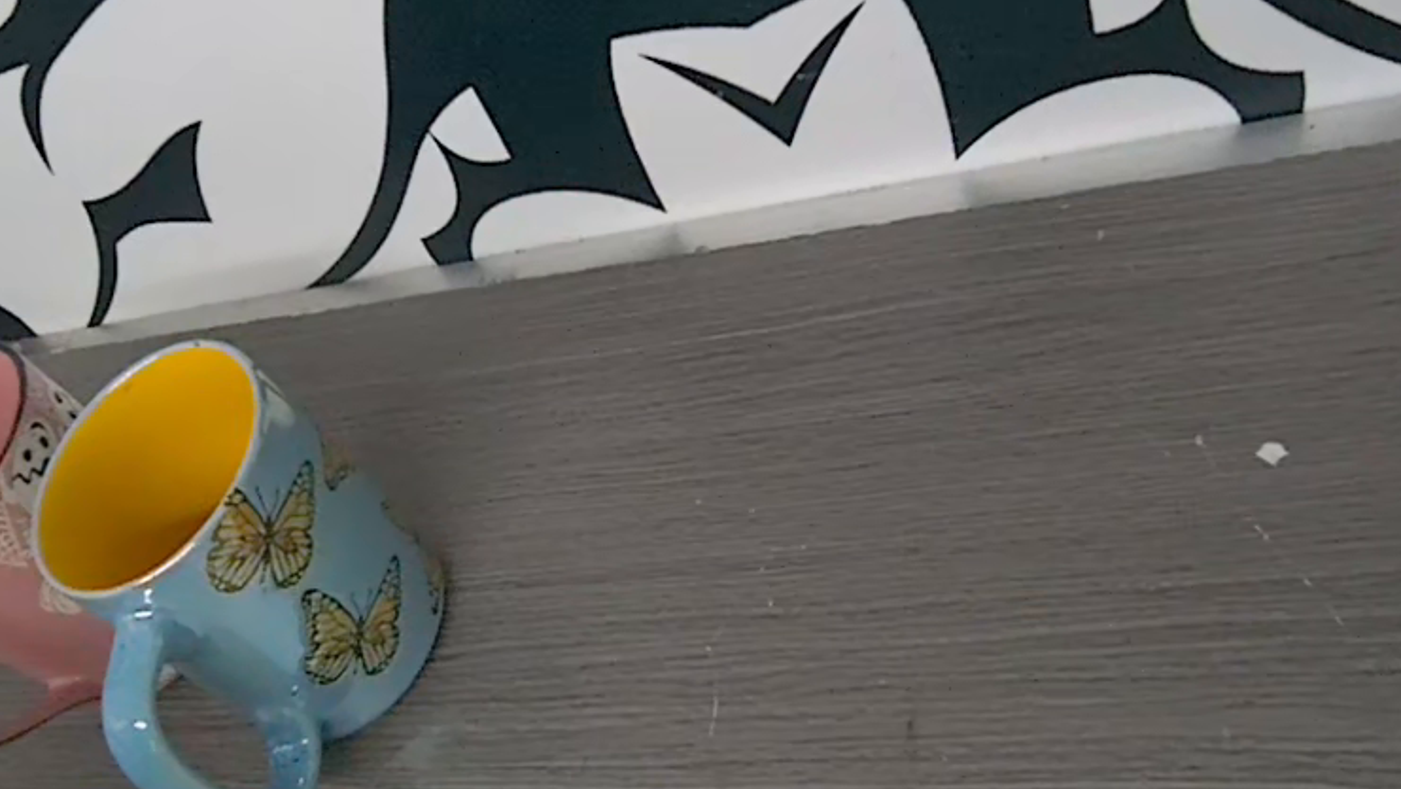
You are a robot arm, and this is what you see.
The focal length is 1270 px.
> With the gripper at the image centre, which of its sides is more likely to bump the pale blue butterfly-printed ceramic mug, left or right?
left
> Would someone who claims the pale blue butterfly-printed ceramic mug lies right of the image centre be mistaken?
yes
